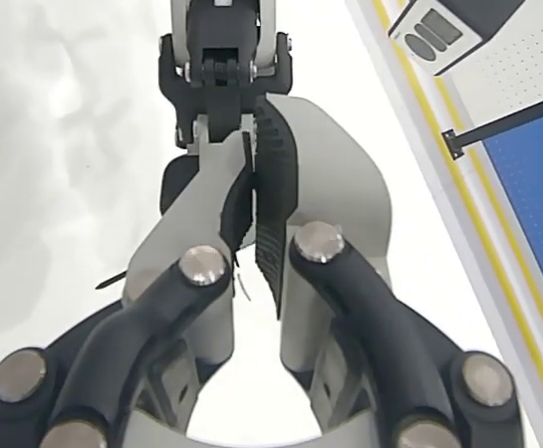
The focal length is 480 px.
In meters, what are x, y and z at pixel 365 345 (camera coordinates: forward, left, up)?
(0.075, -0.013, -0.017)

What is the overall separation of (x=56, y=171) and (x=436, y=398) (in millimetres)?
263

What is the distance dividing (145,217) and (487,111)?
5.381 ft

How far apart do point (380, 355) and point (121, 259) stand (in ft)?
0.82

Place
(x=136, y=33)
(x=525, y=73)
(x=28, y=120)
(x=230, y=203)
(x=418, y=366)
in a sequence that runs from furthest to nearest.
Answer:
1. (x=525, y=73)
2. (x=136, y=33)
3. (x=28, y=120)
4. (x=230, y=203)
5. (x=418, y=366)

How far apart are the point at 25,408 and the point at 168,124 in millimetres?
288

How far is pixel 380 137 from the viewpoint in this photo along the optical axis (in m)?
0.53

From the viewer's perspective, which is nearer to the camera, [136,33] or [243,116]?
[243,116]

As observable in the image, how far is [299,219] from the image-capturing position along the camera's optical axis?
0.09 metres

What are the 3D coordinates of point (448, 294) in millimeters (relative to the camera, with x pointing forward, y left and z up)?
(555, -188, -77)

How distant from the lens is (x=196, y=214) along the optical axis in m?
0.10

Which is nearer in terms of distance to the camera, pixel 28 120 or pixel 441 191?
pixel 28 120

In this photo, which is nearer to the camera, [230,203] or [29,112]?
[230,203]

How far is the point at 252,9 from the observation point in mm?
157

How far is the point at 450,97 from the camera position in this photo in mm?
1710

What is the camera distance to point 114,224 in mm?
299

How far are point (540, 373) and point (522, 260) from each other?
48.7 centimetres

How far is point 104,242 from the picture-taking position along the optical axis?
0.966 feet

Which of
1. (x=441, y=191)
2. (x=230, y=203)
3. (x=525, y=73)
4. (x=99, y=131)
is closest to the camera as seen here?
(x=230, y=203)

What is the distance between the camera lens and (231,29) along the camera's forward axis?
6.02 inches

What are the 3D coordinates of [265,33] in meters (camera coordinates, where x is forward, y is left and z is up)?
(0.159, 0.003, 0.064)

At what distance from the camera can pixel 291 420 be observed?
366 mm

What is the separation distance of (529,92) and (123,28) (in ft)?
5.26
